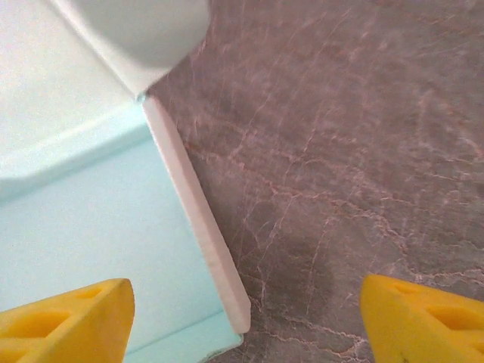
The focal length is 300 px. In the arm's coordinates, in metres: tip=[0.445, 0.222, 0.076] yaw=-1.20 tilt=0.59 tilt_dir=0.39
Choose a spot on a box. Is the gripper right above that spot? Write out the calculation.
Box: at (103, 202)
Spot straight below the gripper: (247, 262)
Error right in the picture ≈ -0.076 m
Error up in the picture ≈ 0.031 m
Picture right, in the arm's axes = (cos(yaw), sin(yaw)) = (cos(-1.20), sin(-1.20)) = (0.362, -0.932)
Picture up, in the arm's axes = (-sin(yaw), cos(yaw)) = (0.932, 0.362)
Move = error right · picture right + error up · picture up = -0.076 · (0.362, -0.932) + 0.031 · (0.932, 0.362) = (0.001, 0.082) m
Target = tip + move = (0.445, 0.222) + (0.001, 0.082) = (0.446, 0.304) m
Distance to move = √(0.001² + 0.082²) = 0.082 m
Lined up (within 0.02 m)? 0.082 ≥ 0.02, so no
